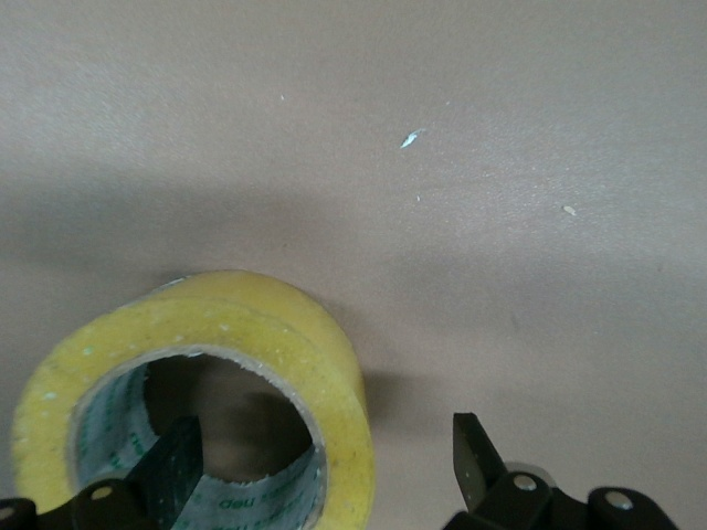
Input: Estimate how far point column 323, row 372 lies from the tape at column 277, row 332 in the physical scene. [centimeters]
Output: 1.7 cm
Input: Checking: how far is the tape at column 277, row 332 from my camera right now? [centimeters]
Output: 12.0 cm
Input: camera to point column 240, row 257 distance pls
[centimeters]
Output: 16.9 cm
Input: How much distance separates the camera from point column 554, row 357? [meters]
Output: 0.180 m
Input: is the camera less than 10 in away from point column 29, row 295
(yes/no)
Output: Yes
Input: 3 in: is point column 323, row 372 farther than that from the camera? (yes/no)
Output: Yes
